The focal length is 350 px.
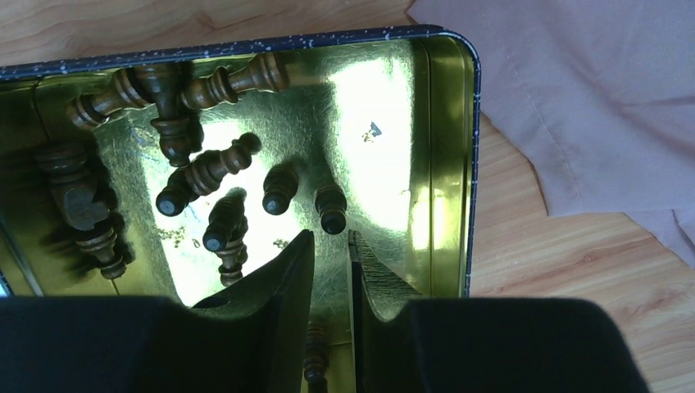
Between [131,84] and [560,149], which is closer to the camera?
[131,84]

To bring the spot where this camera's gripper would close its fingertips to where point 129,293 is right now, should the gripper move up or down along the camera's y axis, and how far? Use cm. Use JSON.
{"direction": "down", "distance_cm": 3.3}

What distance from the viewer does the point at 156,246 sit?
0.18 m

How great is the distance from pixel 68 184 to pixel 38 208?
1.4 centimetres

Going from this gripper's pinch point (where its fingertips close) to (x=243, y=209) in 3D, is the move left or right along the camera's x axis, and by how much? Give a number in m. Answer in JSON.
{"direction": "left", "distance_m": 0.044}

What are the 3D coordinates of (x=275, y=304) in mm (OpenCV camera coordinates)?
(-14, 23, 74)

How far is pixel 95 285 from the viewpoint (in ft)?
0.56

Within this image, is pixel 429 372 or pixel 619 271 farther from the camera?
pixel 619 271

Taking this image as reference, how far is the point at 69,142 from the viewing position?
150 millimetres

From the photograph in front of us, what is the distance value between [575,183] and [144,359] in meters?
0.19

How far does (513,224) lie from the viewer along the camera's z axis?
0.640ft

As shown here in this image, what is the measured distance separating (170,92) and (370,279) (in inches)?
4.21

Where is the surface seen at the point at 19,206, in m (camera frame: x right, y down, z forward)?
(-0.123, 0.005, 0.132)

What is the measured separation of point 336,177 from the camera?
0.563ft

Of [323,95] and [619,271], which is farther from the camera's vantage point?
[619,271]

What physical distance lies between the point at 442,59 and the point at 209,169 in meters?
0.11

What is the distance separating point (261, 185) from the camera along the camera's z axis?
6.69 inches

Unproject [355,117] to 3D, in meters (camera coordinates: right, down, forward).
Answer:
(0.005, -0.035, 0.161)

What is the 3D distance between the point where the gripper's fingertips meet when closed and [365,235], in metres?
0.04

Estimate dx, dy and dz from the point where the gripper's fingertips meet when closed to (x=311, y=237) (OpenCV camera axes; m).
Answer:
(-0.007, -0.002, -0.010)

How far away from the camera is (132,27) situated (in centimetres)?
14.3

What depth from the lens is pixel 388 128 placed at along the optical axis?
0.536 ft

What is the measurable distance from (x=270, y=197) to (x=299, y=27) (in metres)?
0.07

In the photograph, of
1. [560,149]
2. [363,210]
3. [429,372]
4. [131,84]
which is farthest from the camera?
[363,210]

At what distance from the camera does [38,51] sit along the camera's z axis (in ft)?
0.47

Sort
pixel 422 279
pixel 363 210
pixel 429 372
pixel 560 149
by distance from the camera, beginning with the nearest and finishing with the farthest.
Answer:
pixel 429 372, pixel 560 149, pixel 363 210, pixel 422 279

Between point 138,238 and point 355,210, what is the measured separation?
0.359 ft
